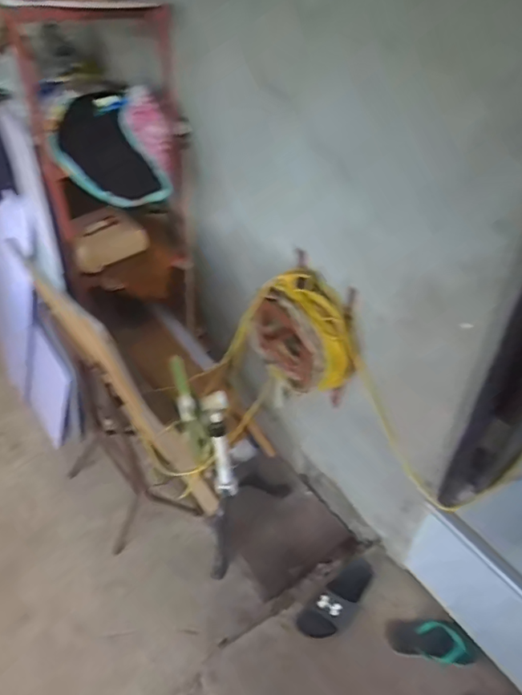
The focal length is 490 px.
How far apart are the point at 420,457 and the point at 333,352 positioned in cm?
35.3

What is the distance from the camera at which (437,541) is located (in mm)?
1211

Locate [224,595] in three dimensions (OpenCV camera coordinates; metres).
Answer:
(-0.119, 0.798, 1.562)

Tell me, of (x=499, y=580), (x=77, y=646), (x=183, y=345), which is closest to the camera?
(x=499, y=580)

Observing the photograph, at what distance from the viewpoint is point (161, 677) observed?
4.570ft

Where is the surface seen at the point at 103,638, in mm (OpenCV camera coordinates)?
(-466, 860, 1431)

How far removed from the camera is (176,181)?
1.548 metres

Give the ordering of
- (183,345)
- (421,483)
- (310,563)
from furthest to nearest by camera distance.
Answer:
(183,345)
(310,563)
(421,483)

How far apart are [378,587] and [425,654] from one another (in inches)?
7.78

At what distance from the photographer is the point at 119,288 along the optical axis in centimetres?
167.5

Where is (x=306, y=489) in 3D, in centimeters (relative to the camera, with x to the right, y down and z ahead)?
(16.8, 52.2, 178.9)

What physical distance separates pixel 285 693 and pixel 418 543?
49.4 centimetres

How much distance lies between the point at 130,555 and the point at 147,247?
1.042m

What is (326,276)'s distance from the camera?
4.566ft

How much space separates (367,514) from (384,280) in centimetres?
76.2

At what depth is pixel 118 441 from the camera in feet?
5.709

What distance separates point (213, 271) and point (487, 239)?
3.114 feet

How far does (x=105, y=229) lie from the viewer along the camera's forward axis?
1716 mm

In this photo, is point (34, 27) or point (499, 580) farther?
point (34, 27)

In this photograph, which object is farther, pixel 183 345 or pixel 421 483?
pixel 183 345

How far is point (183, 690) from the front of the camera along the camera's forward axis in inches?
54.42

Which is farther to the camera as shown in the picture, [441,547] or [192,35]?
[192,35]

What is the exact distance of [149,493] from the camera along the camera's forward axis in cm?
170.0
